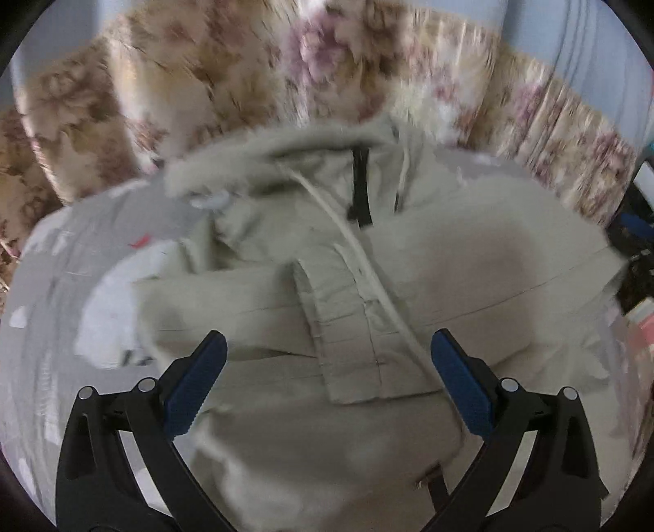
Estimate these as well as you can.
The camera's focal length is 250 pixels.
Input: How far does the spot at pixel column 327, row 328 sit from the beige drawstring jacket at column 327, row 287 (inches)?
Output: 1.0 in.
Input: What's the camera depth reading for the beige drawstring jacket at column 327, row 287 (inches)?
Output: 5.9 in.
Input: distance the spot at pixel column 202, row 267 and the spot at pixel column 321, row 443
Give it in inches.
Output: 5.6 in.
Input: Tell me the distance from the camera to the spot at pixel column 248, row 270. Give it in inches.
Output: 5.9 in.
Input: Depth check: is the spot at pixel column 202, row 267 in front of the spot at pixel column 354, row 117 from the camera's point of view? Return a boolean.
Output: True
Input: camera to the spot at pixel column 327, row 328 distance pls
Give it in inches.
Output: 5.6 in.
Input: Need to know the nearer one: the spot at pixel column 321, row 443 or the spot at pixel column 402, row 179.
Output: The spot at pixel column 321, row 443.
